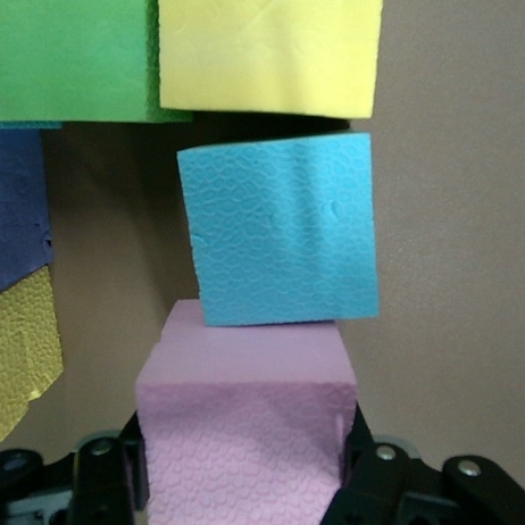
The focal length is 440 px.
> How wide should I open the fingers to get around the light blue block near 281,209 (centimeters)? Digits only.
5.9
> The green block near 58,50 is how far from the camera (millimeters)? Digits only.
127
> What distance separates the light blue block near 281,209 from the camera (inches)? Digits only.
5.5
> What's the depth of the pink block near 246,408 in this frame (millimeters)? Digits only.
120
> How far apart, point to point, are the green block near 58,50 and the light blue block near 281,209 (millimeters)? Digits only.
80
